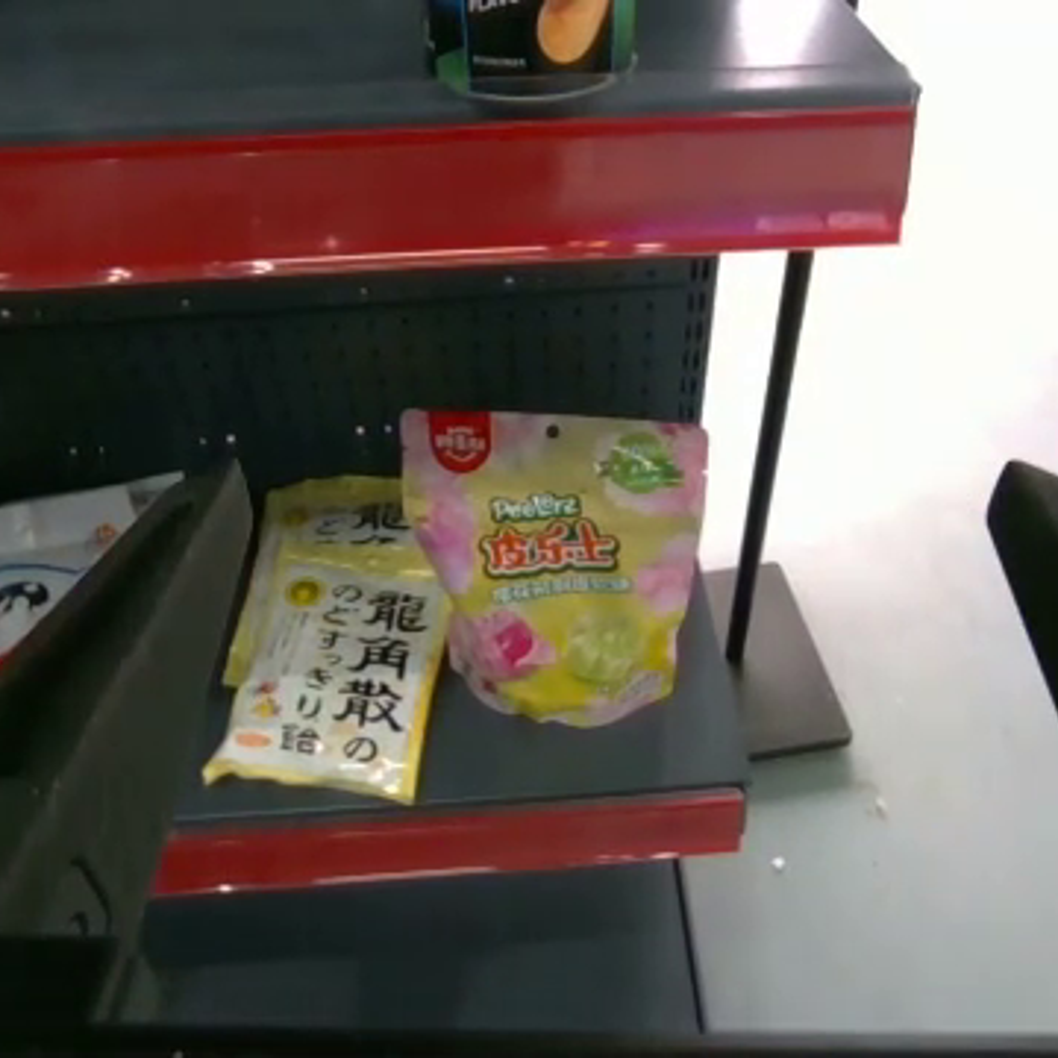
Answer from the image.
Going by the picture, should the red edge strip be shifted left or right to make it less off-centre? Right.
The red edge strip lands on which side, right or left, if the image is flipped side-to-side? Right.
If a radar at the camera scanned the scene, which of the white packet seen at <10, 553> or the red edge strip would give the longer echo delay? The white packet.
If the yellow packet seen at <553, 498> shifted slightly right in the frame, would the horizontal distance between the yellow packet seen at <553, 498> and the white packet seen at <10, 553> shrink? No.
